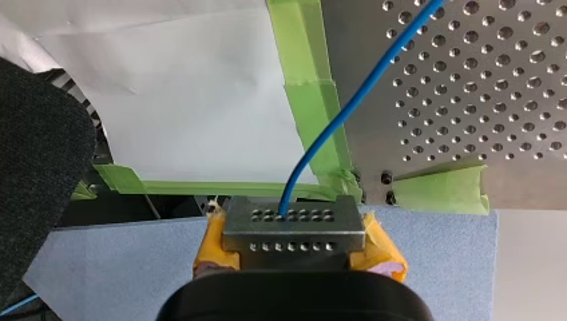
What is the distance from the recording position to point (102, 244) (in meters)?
0.513

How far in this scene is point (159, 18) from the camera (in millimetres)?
334

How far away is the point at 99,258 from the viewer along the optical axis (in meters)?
0.531

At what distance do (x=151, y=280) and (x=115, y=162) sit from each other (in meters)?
0.163

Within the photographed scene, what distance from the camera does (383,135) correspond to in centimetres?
34.9

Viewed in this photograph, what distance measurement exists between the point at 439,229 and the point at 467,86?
181 millimetres

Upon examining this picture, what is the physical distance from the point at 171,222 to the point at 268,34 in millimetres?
261

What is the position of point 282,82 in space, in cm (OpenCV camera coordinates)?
(-0.2, -7.5, 33.5)

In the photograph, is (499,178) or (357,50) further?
(499,178)

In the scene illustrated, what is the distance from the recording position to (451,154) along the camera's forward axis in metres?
0.342

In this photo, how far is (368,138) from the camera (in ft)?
1.169

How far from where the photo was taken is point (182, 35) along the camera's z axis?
0.337 metres

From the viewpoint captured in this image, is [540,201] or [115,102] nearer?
[540,201]

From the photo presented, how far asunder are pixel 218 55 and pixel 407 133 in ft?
0.561

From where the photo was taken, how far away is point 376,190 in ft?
1.317

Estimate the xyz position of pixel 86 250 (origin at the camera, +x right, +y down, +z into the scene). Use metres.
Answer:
(-0.259, 0.103, 0.526)

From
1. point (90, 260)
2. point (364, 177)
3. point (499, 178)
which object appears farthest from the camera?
point (90, 260)

